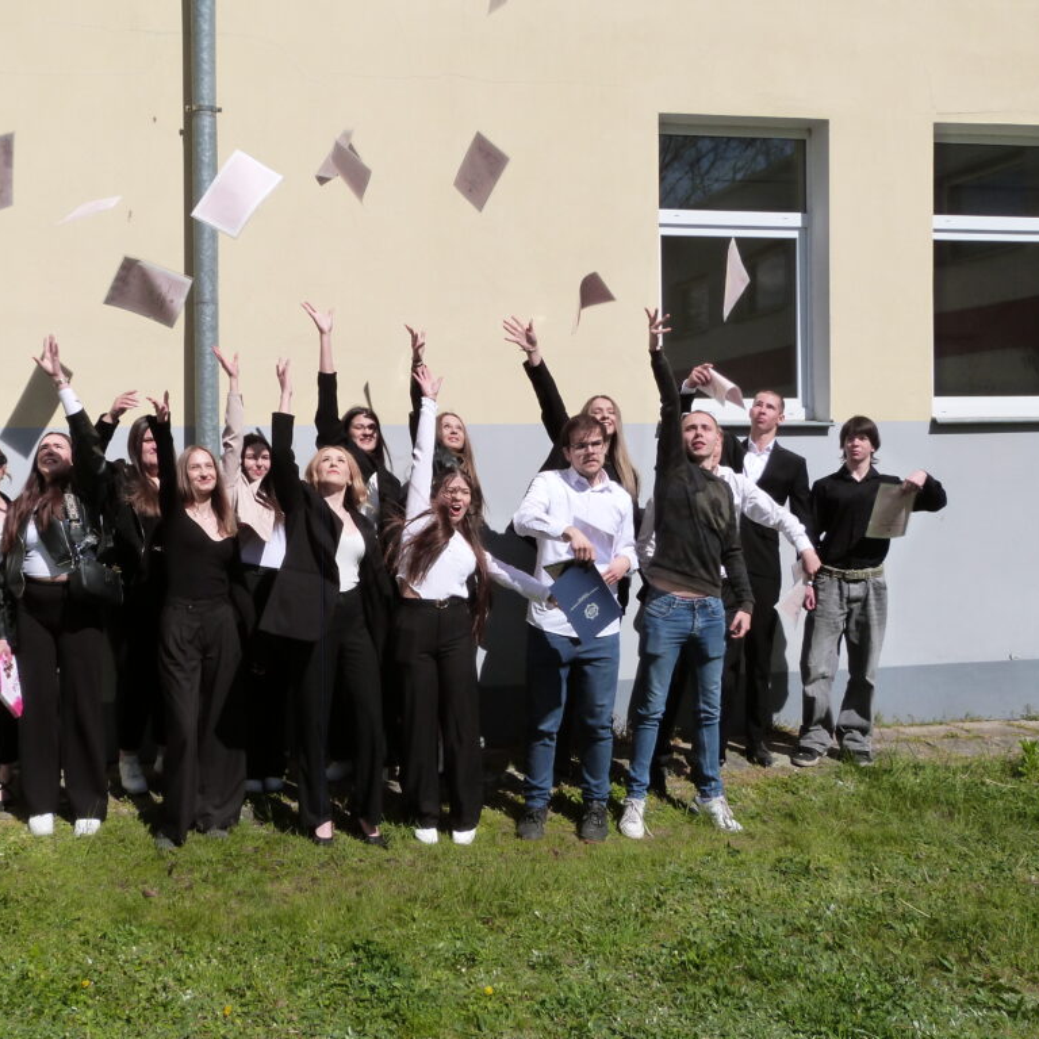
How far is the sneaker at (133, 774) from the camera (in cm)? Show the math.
Edges: (127, 752), (136, 795)
Real size across the view ≈ 21.6 cm
Apparent size = sqrt((136 - 127)^2 + (795 - 752)^2) = 44 px
Focal length ≈ 1320 px
Distance = focal length * real size / apparent size = 1320 * 21.6 / 44 = 648.0 cm
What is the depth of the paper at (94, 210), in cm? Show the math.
Edges: (63, 217), (122, 200)
Real size across the view ≈ 24.5 cm
Apparent size = sqrt((122 - 63)^2 + (217 - 200)^2) = 61 px
Distance = focal length * real size / apparent size = 1320 * 24.5 / 61 = 530.2 cm
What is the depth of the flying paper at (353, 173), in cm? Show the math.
Edges: (333, 144), (366, 192)
Real size across the view ≈ 27.5 cm
Apparent size = sqrt((366 - 333)^2 + (192 - 144)^2) = 58 px
Distance = focal length * real size / apparent size = 1320 * 27.5 / 58 = 625.9 cm
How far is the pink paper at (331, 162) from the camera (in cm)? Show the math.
Edges: (316, 181), (353, 143)
Real size across the view ≈ 24.9 cm
Apparent size = sqrt((353 - 316)^2 + (181 - 143)^2) = 53 px
Distance = focal length * real size / apparent size = 1320 * 24.9 / 53 = 620.2 cm
